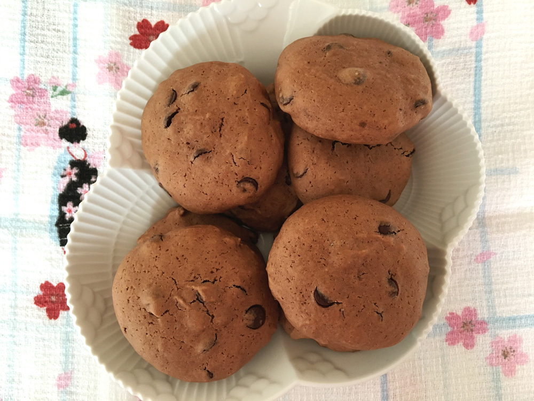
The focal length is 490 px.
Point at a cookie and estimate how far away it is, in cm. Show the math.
Position in the image: (194, 302)
Edges: (119, 269), (269, 336)
Apparent size = √((269 − 119)² + (336 − 269)²) = 164 px
True size ≈ 6.3 cm
Distance from the camera = focal length × true size ÷ apparent size = 490 × 6.3 ÷ 164 = 18.8 cm
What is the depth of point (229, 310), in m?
0.185
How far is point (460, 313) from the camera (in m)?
0.241
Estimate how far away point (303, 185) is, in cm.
19.7
